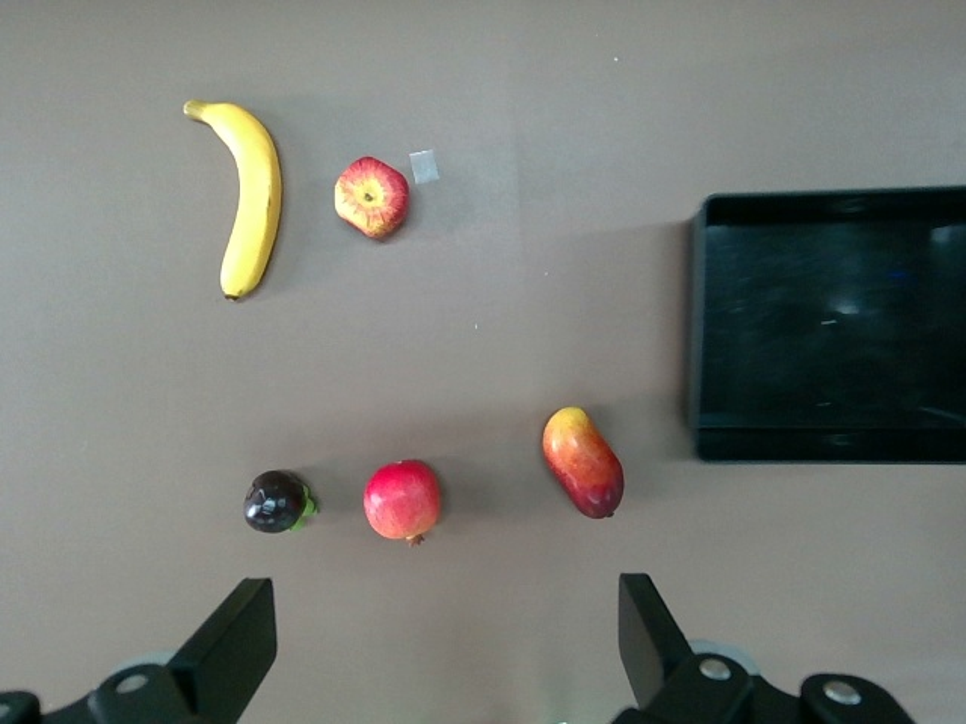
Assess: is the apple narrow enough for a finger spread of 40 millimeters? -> Nope.
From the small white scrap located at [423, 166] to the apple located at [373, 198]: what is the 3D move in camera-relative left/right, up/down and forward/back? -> 40 millimeters left, 45 millimeters down and 47 millimeters back.
